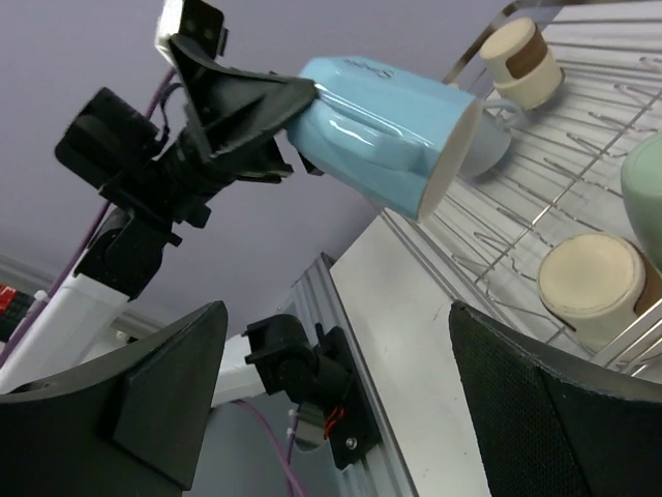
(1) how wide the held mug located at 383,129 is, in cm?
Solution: 9.8 cm
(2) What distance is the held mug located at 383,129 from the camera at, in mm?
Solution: 223 mm
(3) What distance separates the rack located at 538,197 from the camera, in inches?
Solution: 18.0 in
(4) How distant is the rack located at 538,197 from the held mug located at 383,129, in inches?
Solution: 12.1 in
